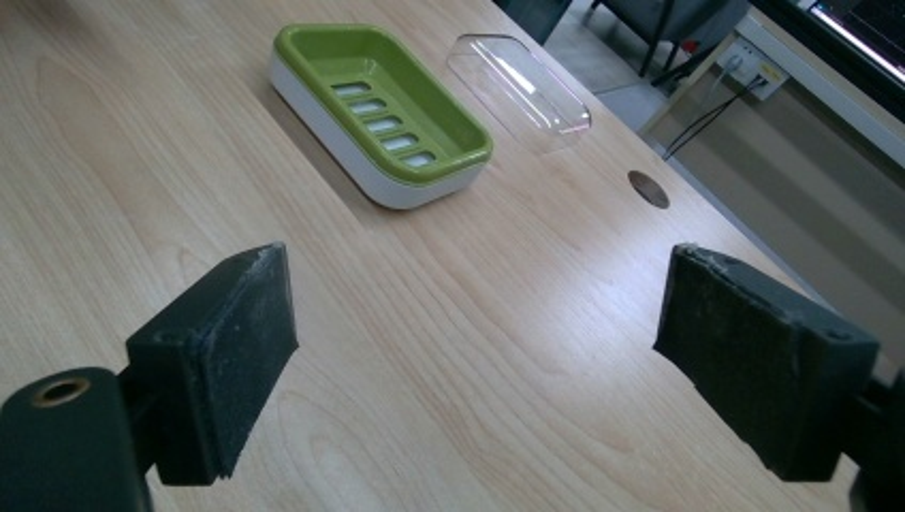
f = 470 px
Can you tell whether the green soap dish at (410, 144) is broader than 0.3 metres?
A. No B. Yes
A
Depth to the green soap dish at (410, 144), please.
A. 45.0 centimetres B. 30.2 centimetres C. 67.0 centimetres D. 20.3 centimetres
B
